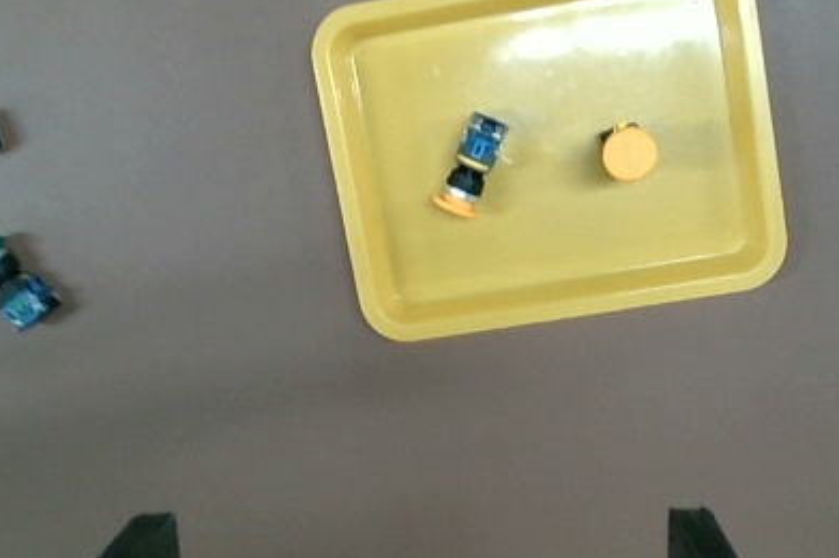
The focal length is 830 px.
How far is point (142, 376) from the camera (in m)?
0.713
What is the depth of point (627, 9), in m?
0.636
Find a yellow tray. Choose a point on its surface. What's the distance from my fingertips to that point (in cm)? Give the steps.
Where the fingertips would meet: at (424, 524), depth ~ 16.4 cm
Yellow tray: at (642, 37), depth ~ 63.8 cm
Forward = object depth - fingertip depth = 63.8 - 16.4 = 47.4 cm
Right of the fingertips ~ 13.6 cm
Down from the fingertips ~ -20.2 cm
Straight-line distance = sqrt(forward**2 + right**2 + down**2) = sqrt(47.4**2 + 13.6**2 + (-20.2)**2) = 53.3 cm
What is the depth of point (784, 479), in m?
0.675
